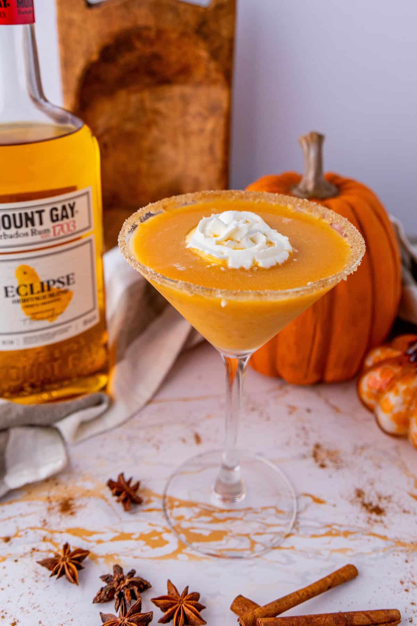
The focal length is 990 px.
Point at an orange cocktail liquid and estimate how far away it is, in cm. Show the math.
Pixel: (208, 272)
Endpoints: (137, 259), (341, 270)
Size in the image = √((341 − 137)² + (270 − 259)²) = 204 px
Real size ≈ 9.5 cm
Distance from the camera = focal length × real size ÷ size in the image = 990 × 9.5 ÷ 204 = 46.1 cm
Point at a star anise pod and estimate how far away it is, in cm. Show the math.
Pixel: (121, 588)
Endpoints: (96, 594), (147, 582)
Size in the image = √((147 − 96)² + (594 − 582)²) = 52 px
Real size ≈ 2.5 cm
Distance from the camera = focal length × real size ÷ size in the image = 990 × 2.5 ÷ 52 = 47.6 cm
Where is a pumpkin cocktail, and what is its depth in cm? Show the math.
Pixel: (237, 314)
Endpoints: (227, 554), (244, 191)
Size in the image = √((244 − 227)² + (554 − 191)²) = 363 px
Real size ≈ 17.4 cm
Distance from the camera = focal length × real size ÷ size in the image = 990 × 17.4 ÷ 363 = 47.5 cm
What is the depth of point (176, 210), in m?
0.504
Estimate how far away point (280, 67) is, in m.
0.699
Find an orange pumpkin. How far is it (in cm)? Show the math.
Pixel: (348, 302)
Endpoints: (322, 136), (329, 380)
Size in the image = √((329 − 322)² + (380 − 136)²) = 244 px
Real size ≈ 14.7 cm
Distance from the camera = focal length × real size ÷ size in the image = 990 × 14.7 ÷ 244 = 59.6 cm
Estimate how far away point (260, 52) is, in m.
0.695
